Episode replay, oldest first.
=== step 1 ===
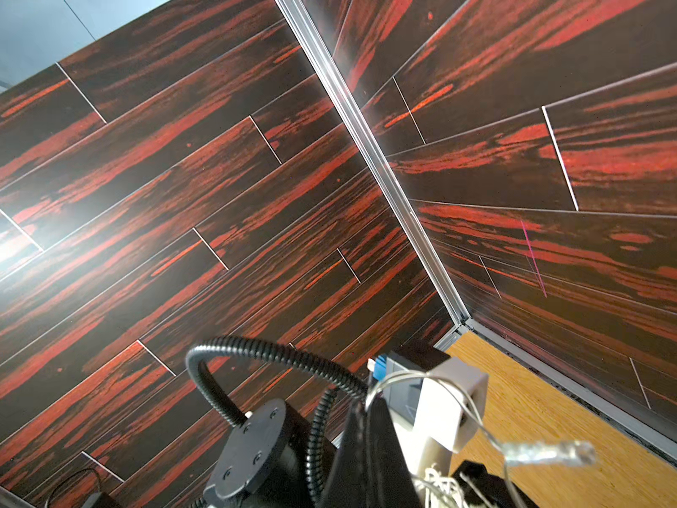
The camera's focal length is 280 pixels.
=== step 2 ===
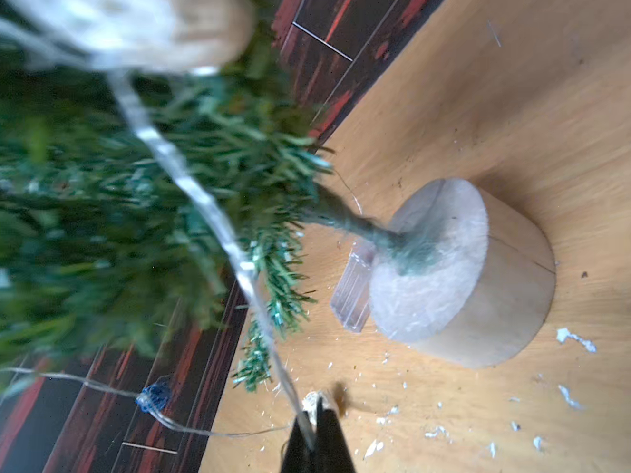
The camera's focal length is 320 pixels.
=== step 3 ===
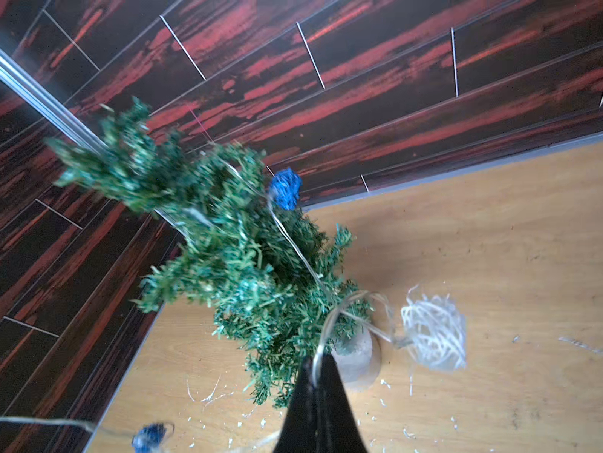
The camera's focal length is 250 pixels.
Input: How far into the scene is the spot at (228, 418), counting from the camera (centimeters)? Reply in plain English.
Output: 47.6 centimetres, roughly.
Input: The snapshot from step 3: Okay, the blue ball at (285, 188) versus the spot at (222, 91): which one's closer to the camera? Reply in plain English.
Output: The blue ball at (285, 188) is nearer.
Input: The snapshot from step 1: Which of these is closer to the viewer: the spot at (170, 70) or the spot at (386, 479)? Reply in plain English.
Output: The spot at (386, 479) is nearer.
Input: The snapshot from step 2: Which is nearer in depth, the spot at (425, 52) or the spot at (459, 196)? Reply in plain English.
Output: Should be the spot at (459, 196).
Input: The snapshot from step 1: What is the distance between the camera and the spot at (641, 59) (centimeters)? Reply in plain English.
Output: That's 17.9 centimetres.
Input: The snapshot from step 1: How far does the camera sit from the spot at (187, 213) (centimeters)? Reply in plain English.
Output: Its depth is about 64.7 centimetres.
